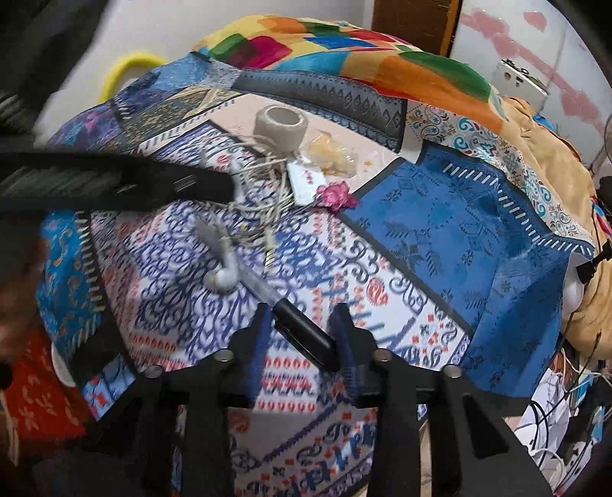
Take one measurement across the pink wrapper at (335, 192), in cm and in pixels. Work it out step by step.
True span ≈ 2.0 cm
Opposite edges: (333, 182), (339, 209)
Span in pixels = sqrt((339 - 333)^2 + (209 - 182)^2) = 28 px
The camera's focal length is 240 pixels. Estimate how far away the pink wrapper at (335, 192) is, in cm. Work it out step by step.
Depth = focal length * true span / span in pixels = 240 * 2.0 / 28 = 17.1 cm
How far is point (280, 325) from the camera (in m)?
0.125
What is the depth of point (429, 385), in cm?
6.3
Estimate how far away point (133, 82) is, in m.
0.403
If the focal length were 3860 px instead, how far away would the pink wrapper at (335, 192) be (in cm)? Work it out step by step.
Depth = focal length * true span / span in pixels = 3860 * 2.0 / 28 = 275.7 cm
